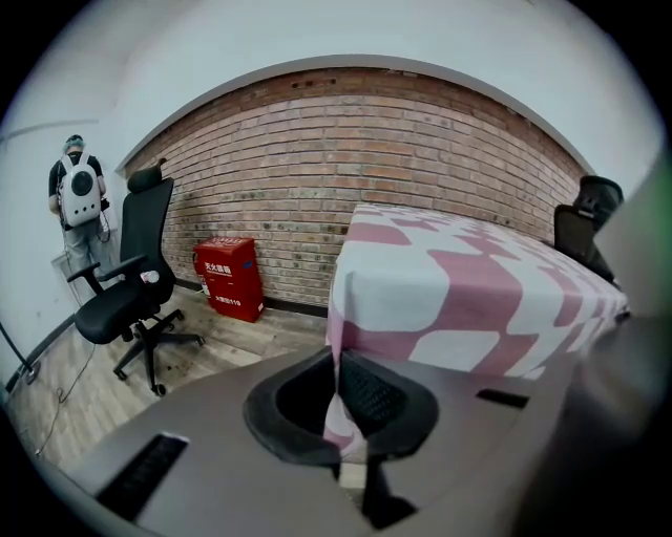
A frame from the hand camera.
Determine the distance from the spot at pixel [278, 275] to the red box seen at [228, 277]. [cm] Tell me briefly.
Approximately 31.6 cm.
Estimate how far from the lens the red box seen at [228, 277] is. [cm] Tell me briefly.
About 83.6 cm.
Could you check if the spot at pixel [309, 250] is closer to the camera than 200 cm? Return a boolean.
True
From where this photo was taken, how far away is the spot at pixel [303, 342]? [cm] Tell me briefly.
About 90.5 cm.
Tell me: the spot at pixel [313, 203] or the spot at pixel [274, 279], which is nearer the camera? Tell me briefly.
The spot at pixel [313, 203], by the look of it.
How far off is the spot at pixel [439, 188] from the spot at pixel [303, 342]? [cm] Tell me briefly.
Around 113.1 cm, point to point.
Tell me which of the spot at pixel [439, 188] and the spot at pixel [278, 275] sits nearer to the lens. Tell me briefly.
Pretty sure it's the spot at pixel [439, 188].
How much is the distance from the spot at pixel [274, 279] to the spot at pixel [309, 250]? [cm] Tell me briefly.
roughly 34.6 cm
